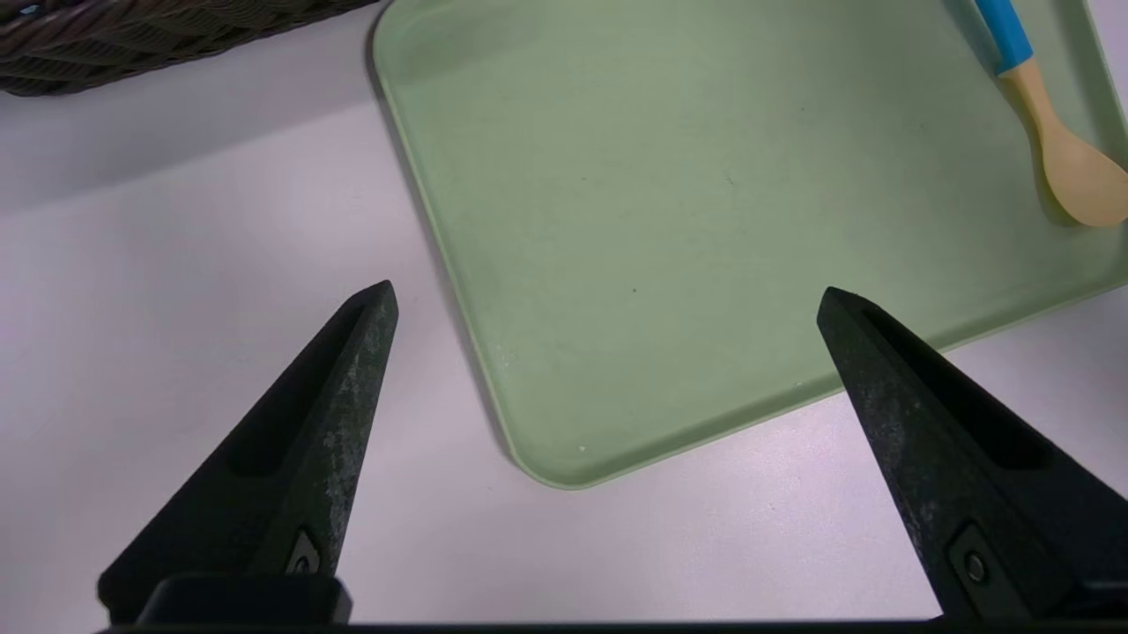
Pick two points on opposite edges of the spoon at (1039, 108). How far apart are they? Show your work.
True size ≈ 11.9 cm
Edge pixels: (996, 45), (1117, 223)
Size in pixels = √((1117 - 996)² + (223 - 45)²) = 215 px
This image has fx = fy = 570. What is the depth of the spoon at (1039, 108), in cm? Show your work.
Depth = focal length · true size / size in pixels = 570 · 11.9 / 215 = 31.5 cm
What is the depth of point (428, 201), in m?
0.29
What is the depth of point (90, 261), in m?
0.28
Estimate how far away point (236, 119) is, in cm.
29.1
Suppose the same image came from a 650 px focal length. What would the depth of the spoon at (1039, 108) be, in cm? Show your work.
Depth = focal length · true size / size in pixels = 650 · 11.9 / 215 = 36.0 cm
